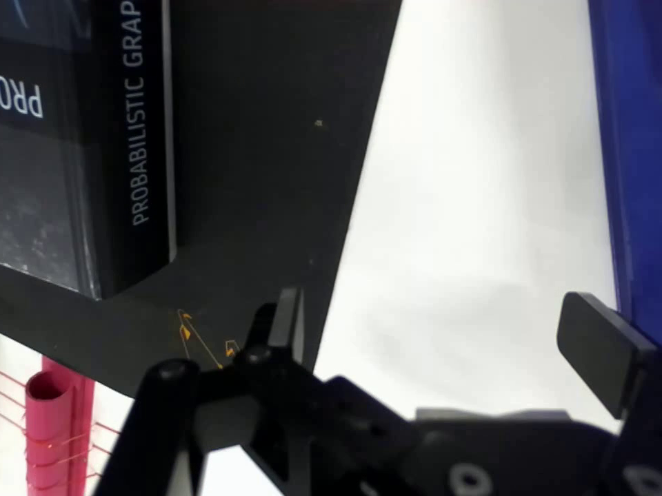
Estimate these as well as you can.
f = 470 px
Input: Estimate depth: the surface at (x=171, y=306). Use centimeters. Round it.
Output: about 25cm
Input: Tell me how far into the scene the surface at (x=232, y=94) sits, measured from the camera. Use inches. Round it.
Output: about 7in
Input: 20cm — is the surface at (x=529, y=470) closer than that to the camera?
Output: yes
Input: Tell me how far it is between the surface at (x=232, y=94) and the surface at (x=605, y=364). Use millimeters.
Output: about 161mm
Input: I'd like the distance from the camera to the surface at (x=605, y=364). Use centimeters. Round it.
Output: about 13cm
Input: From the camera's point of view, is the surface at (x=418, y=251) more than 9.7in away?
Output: no
